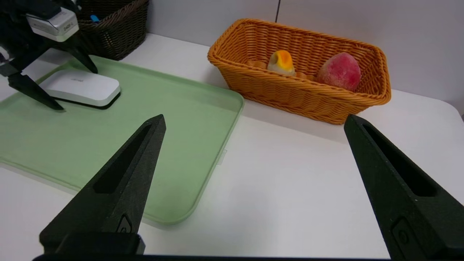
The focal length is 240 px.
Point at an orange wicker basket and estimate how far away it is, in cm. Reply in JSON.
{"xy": [240, 52], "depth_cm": 50.4}
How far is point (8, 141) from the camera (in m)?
0.35
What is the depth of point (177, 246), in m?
0.27
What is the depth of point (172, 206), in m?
0.30
